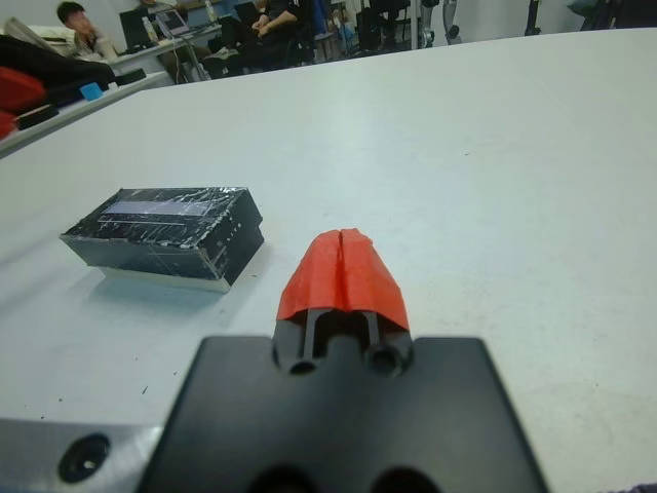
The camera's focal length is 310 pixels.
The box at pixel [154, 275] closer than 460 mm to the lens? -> Yes.
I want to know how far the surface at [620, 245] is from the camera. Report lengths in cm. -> 14.0 cm.
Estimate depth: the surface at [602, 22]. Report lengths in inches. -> 59.7 in.
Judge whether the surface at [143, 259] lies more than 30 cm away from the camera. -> No.
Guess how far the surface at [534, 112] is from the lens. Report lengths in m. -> 0.251 m.
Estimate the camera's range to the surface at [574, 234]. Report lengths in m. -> 0.151 m.
